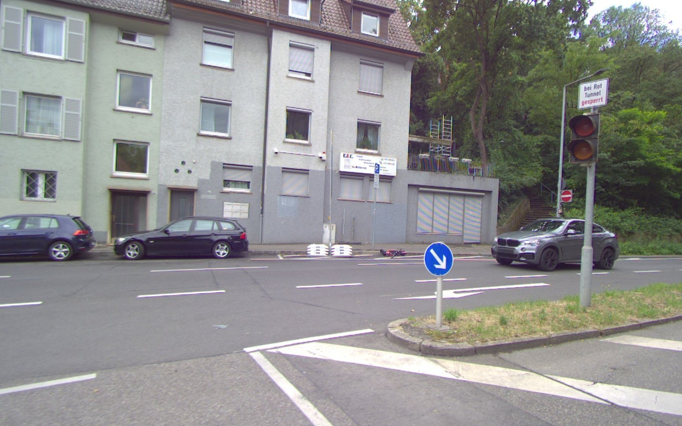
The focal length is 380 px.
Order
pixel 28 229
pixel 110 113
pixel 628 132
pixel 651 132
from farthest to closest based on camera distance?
pixel 651 132 > pixel 628 132 > pixel 110 113 > pixel 28 229

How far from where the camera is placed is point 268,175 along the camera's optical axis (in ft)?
58.5

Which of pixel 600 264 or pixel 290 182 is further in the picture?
pixel 290 182

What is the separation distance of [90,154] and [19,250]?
5366 millimetres

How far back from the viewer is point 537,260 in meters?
14.6

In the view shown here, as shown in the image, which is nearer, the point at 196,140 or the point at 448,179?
the point at 196,140

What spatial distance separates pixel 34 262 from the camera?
1115 centimetres

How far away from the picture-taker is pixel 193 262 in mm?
11445

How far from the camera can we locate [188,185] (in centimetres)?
1678

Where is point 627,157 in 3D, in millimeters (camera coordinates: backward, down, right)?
(-26513, -3679, 19653)

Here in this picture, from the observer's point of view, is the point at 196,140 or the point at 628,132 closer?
the point at 196,140

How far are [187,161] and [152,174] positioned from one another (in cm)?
153

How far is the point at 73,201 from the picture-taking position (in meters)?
15.2

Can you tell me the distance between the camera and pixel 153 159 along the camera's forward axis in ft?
54.1

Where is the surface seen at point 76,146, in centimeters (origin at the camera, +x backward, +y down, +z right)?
(-1517, -253, -1051)

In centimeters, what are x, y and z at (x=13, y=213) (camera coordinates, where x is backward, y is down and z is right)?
(-1450, 3, -1247)

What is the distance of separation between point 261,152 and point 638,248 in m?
21.1

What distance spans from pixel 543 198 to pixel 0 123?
3207cm

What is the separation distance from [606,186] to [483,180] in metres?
8.59

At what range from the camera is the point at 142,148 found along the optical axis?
18.2 metres

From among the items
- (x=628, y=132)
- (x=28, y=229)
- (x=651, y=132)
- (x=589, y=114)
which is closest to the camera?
(x=589, y=114)

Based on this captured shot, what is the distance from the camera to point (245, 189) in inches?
710

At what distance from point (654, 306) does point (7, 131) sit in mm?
19975
